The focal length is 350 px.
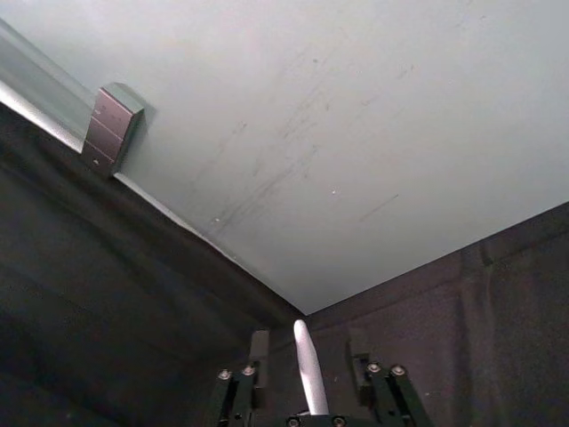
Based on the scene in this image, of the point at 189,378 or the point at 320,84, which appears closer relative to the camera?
the point at 320,84

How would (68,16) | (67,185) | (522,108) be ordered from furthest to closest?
(67,185)
(68,16)
(522,108)

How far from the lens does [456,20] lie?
19.74 inches

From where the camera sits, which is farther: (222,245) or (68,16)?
(222,245)

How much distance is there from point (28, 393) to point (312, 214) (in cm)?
75.2

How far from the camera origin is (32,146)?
35.35 inches

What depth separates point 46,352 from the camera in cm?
81.6

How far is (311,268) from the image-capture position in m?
0.949

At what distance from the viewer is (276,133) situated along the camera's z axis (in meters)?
0.721

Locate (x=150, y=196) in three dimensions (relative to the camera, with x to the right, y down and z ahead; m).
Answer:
(-0.374, -0.050, 0.980)

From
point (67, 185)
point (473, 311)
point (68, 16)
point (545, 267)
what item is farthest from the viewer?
point (67, 185)

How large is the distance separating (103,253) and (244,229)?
0.378 m

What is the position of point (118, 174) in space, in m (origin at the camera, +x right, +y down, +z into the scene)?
(-0.453, -0.107, 0.955)

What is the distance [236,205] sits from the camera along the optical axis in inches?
35.17

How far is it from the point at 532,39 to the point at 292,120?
15.49 inches

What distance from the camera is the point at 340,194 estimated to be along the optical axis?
0.765m

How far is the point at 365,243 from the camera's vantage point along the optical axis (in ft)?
2.719

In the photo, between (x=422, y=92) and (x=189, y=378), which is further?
(x=189, y=378)

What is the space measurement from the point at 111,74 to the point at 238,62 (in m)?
0.313

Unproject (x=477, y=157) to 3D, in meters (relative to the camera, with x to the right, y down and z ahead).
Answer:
(0.343, -0.101, 0.615)

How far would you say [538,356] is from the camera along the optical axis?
0.252 m

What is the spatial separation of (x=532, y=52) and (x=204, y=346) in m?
0.976

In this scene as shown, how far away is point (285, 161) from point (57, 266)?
0.634 meters
